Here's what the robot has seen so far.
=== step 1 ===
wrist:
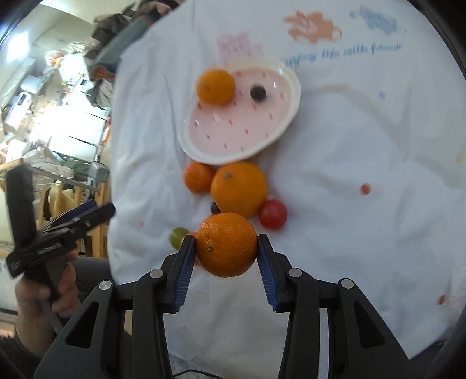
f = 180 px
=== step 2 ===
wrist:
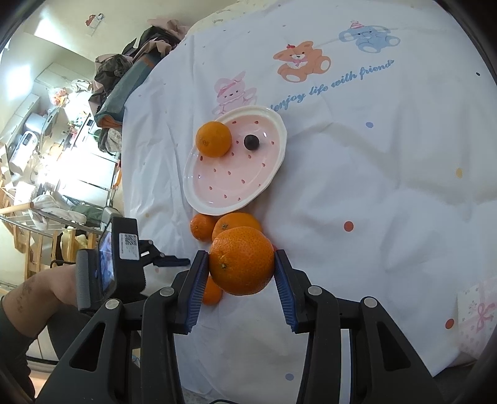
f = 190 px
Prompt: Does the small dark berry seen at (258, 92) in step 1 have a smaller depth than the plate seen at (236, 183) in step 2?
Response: yep

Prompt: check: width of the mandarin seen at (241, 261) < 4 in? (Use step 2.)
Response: yep

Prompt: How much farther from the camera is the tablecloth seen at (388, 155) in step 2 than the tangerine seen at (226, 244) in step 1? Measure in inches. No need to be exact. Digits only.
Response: 2

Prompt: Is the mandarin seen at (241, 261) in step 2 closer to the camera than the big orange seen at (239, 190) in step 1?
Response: yep

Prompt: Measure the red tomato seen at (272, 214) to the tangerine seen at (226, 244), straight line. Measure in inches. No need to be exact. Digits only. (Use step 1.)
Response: 3

